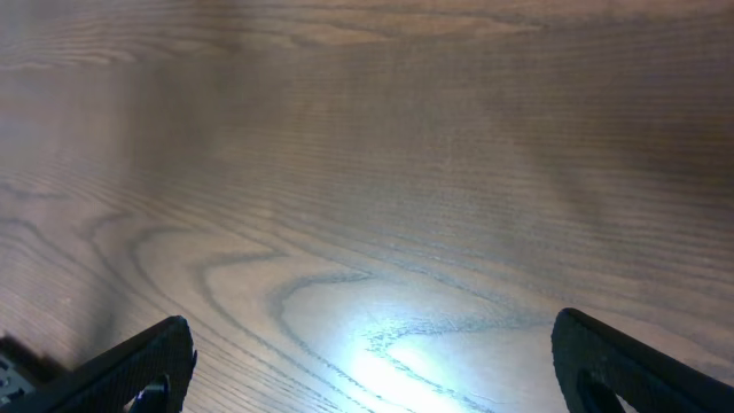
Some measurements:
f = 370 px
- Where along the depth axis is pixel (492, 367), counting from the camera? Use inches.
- approx. 8.8 inches
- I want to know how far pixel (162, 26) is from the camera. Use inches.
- approx. 17.1 inches
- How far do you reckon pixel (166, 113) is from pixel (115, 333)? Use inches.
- approx. 9.6 inches
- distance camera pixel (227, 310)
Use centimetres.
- approx. 32.6 centimetres
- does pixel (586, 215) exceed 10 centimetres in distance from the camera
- yes
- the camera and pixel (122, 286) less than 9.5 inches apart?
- no
